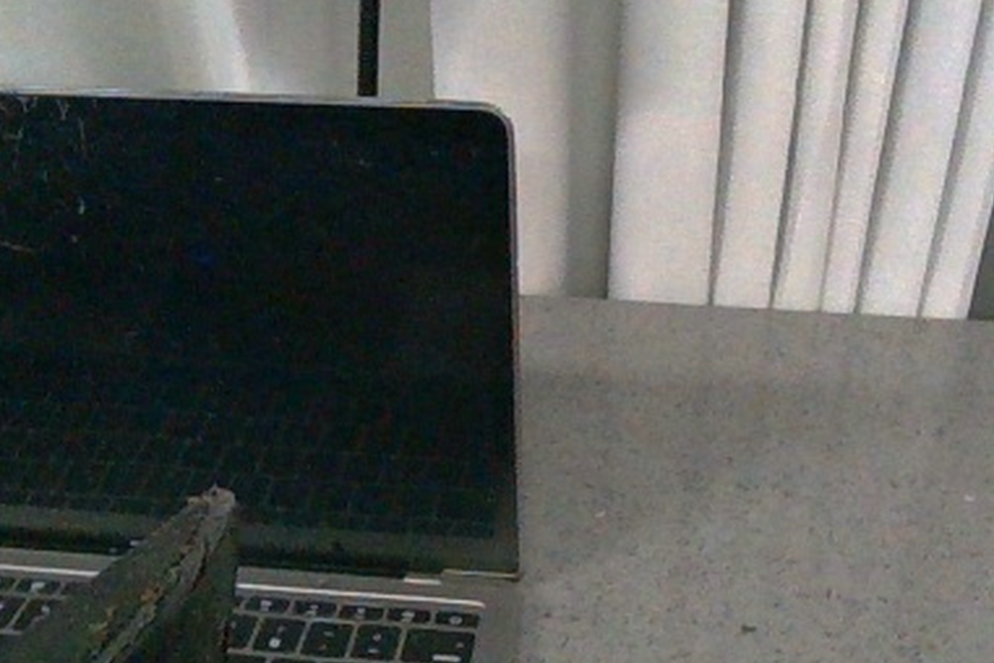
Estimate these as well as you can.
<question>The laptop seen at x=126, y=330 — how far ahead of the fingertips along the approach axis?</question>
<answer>227 mm.</answer>
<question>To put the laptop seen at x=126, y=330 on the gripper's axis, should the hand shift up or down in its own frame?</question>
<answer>Down.</answer>
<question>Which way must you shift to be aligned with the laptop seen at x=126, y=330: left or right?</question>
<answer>Left.</answer>
